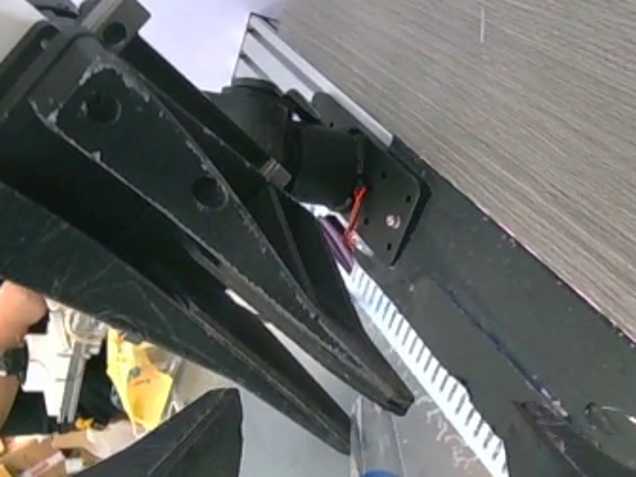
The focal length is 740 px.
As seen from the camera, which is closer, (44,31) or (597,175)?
(44,31)

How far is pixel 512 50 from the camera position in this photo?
46.8 centimetres

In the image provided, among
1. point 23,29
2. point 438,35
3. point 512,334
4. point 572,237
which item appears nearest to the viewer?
point 23,29

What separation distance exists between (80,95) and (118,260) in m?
0.041

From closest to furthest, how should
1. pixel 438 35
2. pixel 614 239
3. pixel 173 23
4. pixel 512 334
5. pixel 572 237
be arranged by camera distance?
pixel 614 239, pixel 572 237, pixel 512 334, pixel 438 35, pixel 173 23

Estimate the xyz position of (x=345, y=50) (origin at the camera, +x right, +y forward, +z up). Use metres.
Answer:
(0.025, 0.657, 0.161)

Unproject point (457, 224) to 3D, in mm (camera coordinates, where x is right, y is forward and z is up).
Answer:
(94, 498, 9)

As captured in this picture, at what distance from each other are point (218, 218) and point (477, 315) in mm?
309

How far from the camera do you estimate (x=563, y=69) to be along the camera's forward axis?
42.7cm

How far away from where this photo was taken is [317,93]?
2.256ft

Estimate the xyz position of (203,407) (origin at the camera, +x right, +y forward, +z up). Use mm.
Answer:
(-19, 124, -28)

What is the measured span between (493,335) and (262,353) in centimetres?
27.8

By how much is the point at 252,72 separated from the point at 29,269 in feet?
2.188

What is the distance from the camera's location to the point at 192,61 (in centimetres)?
84.5

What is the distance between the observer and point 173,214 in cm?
19.1

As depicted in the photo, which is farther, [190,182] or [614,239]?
[614,239]

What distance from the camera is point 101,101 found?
179mm

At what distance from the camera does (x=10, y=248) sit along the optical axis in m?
0.183

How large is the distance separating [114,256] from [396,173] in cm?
38.3

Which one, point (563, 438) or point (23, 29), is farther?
point (23, 29)

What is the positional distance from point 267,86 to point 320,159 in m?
0.065

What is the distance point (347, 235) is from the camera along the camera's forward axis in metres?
0.615

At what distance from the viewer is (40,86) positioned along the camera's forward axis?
179 millimetres
